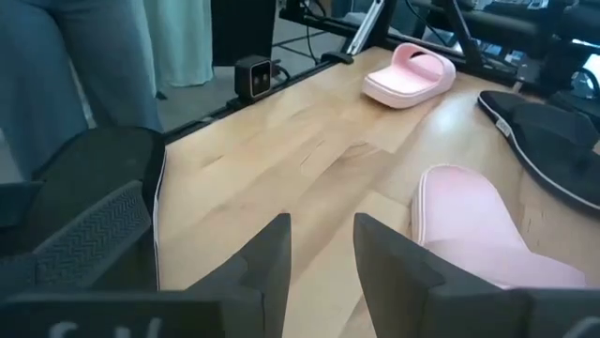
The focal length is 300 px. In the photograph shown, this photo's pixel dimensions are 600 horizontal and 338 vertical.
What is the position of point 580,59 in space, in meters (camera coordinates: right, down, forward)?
(0.503, -0.198, 0.537)

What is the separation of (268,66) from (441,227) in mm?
301

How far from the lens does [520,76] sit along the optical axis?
0.604m

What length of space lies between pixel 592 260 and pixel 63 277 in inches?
15.34

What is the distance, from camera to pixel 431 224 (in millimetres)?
248

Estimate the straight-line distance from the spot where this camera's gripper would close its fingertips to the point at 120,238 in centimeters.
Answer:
11.7

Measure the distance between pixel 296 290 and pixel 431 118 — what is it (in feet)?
1.151

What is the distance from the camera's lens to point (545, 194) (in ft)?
1.099

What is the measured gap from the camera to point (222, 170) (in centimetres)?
30.6

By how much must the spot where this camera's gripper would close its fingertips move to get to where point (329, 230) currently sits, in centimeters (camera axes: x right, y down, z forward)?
(1.6, 3.3, 15.4)

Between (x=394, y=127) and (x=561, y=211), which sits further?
(x=394, y=127)

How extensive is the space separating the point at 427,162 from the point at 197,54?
2440 mm

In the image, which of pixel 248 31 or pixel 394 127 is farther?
pixel 248 31

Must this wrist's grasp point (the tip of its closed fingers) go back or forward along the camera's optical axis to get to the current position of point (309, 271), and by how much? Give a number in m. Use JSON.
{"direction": "forward", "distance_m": 0.121}

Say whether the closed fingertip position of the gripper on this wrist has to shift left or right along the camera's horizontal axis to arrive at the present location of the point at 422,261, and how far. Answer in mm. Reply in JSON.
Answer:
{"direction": "right", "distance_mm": 18}

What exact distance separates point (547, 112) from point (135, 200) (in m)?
0.492

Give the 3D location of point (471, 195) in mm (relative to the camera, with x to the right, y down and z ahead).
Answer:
(158, 23, 277)

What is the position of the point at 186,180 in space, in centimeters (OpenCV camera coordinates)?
(-10.7, 0.9, 28.9)

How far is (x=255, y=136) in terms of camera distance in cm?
35.9

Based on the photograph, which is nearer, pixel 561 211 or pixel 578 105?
pixel 561 211

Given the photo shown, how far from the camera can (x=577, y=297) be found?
0.035 m

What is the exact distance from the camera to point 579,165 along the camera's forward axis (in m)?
0.342

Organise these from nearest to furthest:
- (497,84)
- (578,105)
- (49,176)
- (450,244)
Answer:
(450,244) → (49,176) → (578,105) → (497,84)

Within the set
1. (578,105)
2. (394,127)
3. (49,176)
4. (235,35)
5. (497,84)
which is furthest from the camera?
(235,35)

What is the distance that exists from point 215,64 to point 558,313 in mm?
2945

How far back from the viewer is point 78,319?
3.4 cm

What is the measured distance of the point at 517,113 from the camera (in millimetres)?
416
